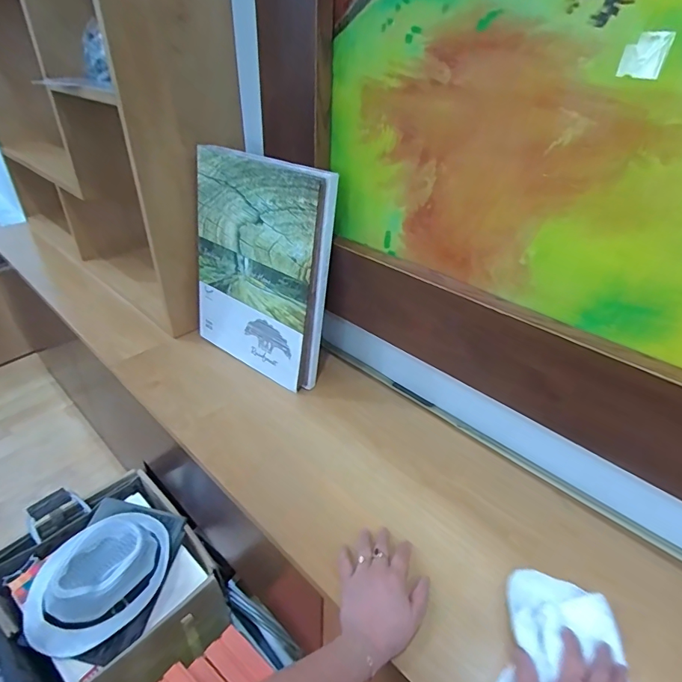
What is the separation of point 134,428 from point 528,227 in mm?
1440

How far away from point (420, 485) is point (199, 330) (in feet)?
1.963

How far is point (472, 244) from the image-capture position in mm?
615

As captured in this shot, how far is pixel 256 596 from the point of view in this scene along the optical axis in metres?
0.955

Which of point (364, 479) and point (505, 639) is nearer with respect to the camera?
point (505, 639)

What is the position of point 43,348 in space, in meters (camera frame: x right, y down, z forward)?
(-1.324, 0.032, 1.936)

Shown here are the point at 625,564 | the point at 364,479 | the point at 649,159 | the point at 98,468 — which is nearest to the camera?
the point at 649,159

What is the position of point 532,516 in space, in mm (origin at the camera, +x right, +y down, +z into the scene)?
(286, 262, 650)

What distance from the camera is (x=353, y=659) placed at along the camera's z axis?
0.438 meters

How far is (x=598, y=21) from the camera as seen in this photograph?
0.428 metres

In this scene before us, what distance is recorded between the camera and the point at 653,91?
41.8cm

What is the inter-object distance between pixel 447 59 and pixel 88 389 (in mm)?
1435

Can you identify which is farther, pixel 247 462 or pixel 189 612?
pixel 189 612

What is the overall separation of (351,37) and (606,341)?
544 mm

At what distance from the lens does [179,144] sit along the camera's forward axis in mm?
871

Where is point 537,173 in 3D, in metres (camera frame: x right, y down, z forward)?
(0.234, -0.199, 0.518)

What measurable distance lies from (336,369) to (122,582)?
0.586 metres

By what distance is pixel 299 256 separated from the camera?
2.462 feet

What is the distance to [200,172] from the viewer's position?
838 millimetres

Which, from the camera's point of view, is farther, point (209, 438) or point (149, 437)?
point (149, 437)

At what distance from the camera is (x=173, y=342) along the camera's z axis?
0.972 meters

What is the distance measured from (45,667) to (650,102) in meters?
1.266

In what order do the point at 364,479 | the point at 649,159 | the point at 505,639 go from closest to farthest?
the point at 649,159 < the point at 505,639 < the point at 364,479
